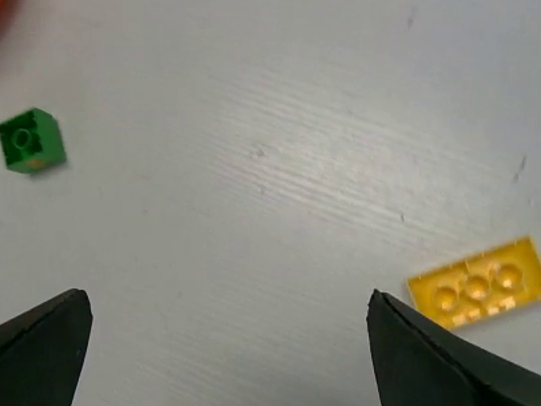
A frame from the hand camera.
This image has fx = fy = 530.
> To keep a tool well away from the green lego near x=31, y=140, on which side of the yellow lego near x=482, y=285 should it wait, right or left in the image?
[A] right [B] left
[A] right
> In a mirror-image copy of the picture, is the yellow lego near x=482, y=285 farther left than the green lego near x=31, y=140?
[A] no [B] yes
[B] yes
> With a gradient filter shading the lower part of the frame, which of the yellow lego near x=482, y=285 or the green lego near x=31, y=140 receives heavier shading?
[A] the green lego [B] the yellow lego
[B] the yellow lego
